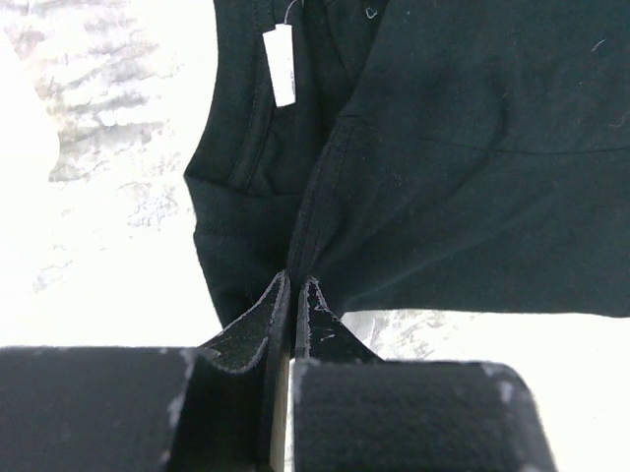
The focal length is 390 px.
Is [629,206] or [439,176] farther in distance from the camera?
[629,206]

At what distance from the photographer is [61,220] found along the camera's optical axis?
0.18 m

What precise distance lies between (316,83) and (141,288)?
13.5 centimetres

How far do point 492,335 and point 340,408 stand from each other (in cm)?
23.9

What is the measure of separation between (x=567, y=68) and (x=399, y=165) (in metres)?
0.09

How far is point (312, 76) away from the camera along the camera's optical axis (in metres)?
0.17

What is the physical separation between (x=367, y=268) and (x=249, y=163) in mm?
76

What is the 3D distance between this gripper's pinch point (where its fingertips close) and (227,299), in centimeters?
5.0

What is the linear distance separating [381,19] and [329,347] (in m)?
0.15

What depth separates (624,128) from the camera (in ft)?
0.64

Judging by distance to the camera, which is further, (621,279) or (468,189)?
(621,279)

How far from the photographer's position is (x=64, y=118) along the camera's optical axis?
174 millimetres

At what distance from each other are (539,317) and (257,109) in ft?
0.69

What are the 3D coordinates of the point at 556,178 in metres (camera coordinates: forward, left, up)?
(0.197, -0.126, 0.031)

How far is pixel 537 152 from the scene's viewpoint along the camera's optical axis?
0.628ft

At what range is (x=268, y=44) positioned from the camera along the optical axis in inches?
6.49

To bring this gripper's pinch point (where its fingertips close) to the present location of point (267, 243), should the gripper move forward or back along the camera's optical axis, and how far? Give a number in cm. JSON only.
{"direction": "forward", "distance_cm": 3.4}

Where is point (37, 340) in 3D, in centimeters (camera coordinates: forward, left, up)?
(19.9, 14.4, -5.4)

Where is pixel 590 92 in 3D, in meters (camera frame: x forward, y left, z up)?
(0.187, -0.135, 0.071)

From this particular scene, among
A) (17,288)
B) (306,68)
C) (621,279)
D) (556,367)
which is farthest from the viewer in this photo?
(556,367)

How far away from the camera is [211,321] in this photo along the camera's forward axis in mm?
210

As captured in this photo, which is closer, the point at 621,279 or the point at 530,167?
the point at 530,167

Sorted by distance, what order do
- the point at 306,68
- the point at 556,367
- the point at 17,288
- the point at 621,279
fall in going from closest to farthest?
the point at 306,68 → the point at 17,288 → the point at 621,279 → the point at 556,367

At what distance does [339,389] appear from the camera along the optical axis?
3.1 cm

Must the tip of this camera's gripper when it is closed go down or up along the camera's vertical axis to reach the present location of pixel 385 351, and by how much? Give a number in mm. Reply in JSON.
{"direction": "down", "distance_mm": 50}

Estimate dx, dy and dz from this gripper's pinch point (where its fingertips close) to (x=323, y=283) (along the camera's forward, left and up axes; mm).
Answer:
(37, -11, -4)

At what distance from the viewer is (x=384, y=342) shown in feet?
0.75
